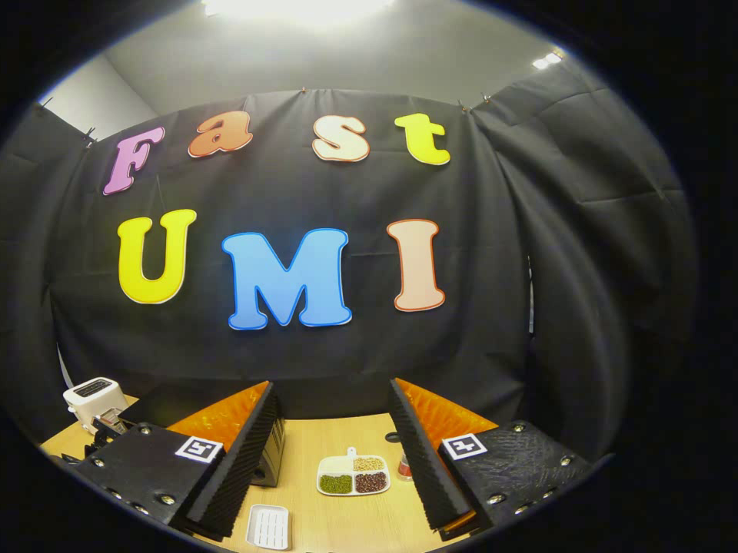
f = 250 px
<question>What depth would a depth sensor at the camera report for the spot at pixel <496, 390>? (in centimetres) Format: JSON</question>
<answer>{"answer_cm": 66.7}</answer>
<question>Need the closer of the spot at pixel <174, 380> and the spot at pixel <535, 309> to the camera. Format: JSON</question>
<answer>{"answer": "spot at pixel <174, 380>"}</answer>
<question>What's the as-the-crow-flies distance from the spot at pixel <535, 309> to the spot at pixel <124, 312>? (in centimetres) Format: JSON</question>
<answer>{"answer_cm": 127.1}</answer>
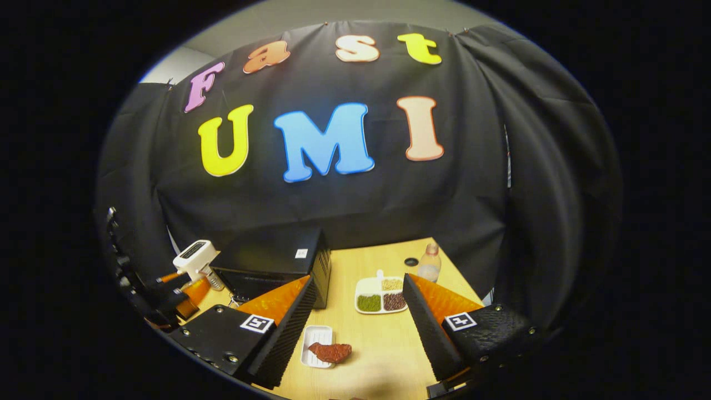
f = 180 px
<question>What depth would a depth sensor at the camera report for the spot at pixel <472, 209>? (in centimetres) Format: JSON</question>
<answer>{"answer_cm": 63.3}</answer>
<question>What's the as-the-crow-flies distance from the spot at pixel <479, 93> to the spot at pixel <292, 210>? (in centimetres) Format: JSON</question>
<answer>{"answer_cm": 93.7}</answer>
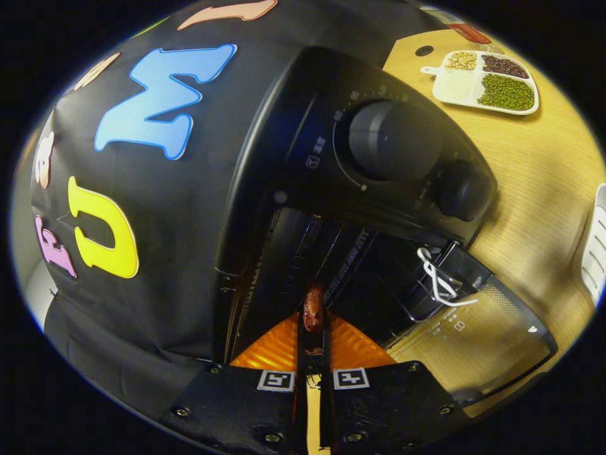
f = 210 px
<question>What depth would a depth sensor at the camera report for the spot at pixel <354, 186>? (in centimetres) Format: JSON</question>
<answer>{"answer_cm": 7.7}</answer>
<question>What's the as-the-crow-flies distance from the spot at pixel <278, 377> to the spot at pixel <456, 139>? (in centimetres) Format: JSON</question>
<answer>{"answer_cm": 15.6}</answer>
